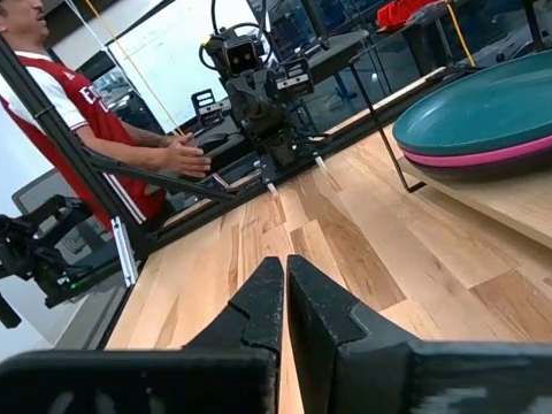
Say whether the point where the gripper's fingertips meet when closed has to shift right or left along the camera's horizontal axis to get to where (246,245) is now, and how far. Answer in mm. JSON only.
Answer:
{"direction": "left", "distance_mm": 50}

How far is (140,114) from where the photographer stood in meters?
3.444

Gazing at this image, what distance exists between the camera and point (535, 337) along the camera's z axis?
26.1 cm

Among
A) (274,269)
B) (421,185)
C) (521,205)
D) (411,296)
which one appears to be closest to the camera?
(274,269)

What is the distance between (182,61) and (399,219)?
3.176 meters

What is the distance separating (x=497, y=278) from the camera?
0.317 meters

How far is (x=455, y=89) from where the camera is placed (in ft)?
1.458

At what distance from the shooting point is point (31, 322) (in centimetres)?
246.0

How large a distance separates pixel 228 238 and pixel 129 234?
266mm

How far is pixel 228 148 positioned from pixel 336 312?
1059 mm

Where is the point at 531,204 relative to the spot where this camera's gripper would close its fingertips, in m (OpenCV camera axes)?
(0.189, -0.021, 0.183)

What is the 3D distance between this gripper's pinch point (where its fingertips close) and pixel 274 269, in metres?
0.016

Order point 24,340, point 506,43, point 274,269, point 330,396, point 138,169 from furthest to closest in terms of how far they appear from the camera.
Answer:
1. point 506,43
2. point 24,340
3. point 138,169
4. point 274,269
5. point 330,396

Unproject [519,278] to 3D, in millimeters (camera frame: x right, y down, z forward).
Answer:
(191, 57, 306)

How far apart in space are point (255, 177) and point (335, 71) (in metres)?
0.432

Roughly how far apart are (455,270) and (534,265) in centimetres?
5.7

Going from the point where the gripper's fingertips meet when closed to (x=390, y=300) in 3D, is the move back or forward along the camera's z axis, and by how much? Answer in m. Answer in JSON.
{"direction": "forward", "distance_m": 0.241}

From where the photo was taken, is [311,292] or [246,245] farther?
[246,245]

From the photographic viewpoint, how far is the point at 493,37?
10.740 ft

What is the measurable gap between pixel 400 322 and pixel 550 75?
0.291 m

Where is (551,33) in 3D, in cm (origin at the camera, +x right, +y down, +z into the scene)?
(223.8, -141.3, 320.4)

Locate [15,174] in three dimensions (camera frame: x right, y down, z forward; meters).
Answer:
(-1.836, -0.232, 2.492)

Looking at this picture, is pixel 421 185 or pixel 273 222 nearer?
pixel 421 185

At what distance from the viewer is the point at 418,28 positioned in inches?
99.86

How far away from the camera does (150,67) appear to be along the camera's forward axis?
321.9 cm

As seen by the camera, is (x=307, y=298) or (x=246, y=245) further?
(x=246, y=245)

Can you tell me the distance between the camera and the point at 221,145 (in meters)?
1.114
